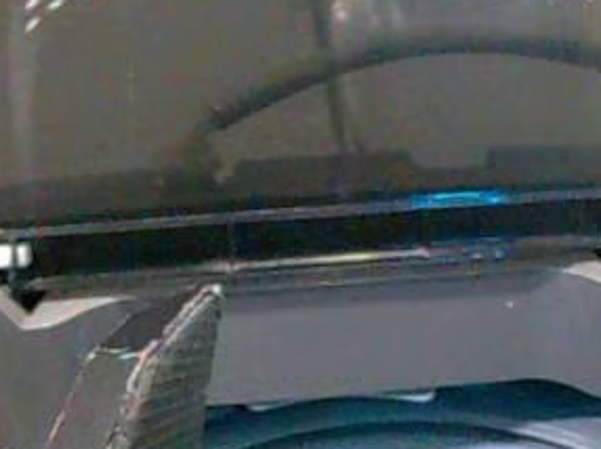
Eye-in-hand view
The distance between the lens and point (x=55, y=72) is 40.2 cm.
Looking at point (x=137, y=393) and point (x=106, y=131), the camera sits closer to point (x=137, y=393).
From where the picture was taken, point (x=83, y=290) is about 41.0 cm away.
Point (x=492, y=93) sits 41.6 cm from the camera.
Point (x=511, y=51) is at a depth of 40.7 cm.
